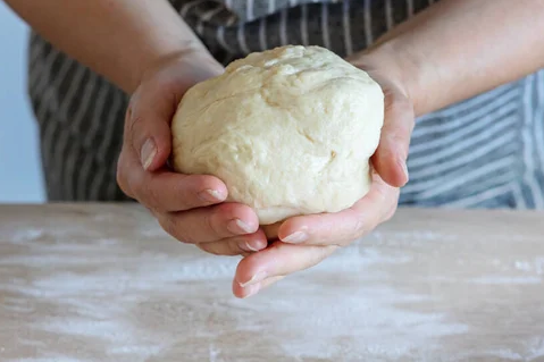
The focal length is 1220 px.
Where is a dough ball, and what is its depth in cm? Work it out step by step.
Pixel: (283, 131)
Edges: (174, 133), (381, 128)
Size in pixels = √((381 - 174)² + (133 - 128)²) = 207 px
Actual size ≈ 14.0 cm
Depth = focal length · actual size / size in pixels = 1220 · 14.0 / 207 = 82.5 cm
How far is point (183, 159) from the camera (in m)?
0.840
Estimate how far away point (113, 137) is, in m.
1.148
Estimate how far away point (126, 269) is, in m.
0.979
